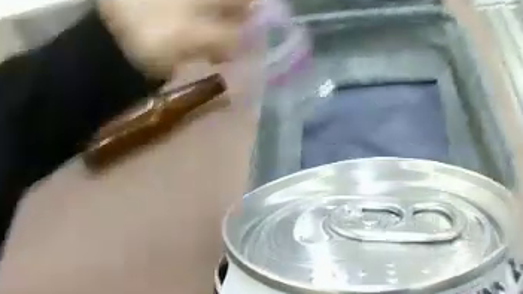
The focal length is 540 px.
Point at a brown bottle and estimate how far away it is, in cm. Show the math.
Location: (166, 108)
Opposite edges: (82, 156), (223, 80)
Apparent size = √((223 - 82)² + (156 - 80)²) = 160 px
Real size ≈ 19.5 cm
Distance from the camera = focal length · real size / apparent size = 540 · 19.5 / 160 = 65.8 cm
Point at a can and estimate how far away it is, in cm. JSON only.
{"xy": [371, 282], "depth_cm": 9.2}
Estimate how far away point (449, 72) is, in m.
0.588
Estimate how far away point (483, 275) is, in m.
0.093
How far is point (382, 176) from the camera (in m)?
0.126
